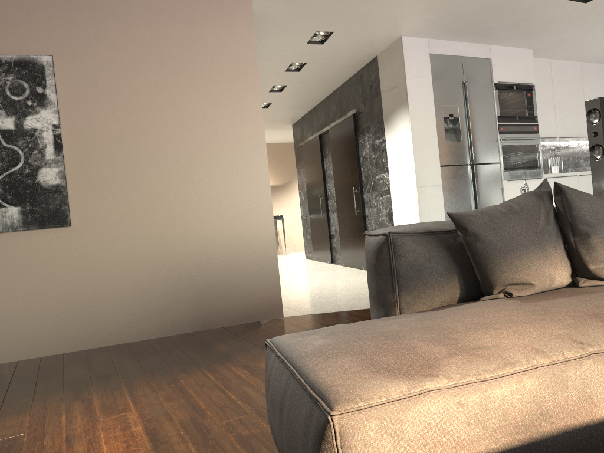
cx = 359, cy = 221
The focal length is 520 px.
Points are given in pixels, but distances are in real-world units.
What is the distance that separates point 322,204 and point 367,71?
8.74ft

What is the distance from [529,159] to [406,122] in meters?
1.74

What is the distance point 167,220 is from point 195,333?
2.77ft

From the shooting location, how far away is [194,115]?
386 cm

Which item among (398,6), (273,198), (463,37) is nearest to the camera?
(398,6)

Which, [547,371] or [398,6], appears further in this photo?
[398,6]

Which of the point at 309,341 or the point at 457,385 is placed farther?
the point at 309,341

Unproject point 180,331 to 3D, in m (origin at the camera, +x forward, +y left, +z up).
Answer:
(3.80, 1.31, -0.80)

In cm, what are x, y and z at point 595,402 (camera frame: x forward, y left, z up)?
(119, -54, -42)

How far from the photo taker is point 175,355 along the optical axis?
3153 mm

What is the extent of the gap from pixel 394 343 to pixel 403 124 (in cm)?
432

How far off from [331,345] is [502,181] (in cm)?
487

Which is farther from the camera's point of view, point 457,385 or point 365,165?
point 365,165

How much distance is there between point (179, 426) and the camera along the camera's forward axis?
201cm

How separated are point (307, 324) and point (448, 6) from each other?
9.94 feet

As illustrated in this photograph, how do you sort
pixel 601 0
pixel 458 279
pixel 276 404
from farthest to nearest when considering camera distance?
pixel 601 0 > pixel 458 279 > pixel 276 404

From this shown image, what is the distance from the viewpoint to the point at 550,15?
5079 mm

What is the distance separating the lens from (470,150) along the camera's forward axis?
18.7 ft

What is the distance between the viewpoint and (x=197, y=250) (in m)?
3.85

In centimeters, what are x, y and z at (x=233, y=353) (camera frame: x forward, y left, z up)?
(307, 74, -78)

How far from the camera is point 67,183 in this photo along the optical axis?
356 centimetres

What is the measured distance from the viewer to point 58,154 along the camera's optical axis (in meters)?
3.52

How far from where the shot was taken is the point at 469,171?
18.5 feet
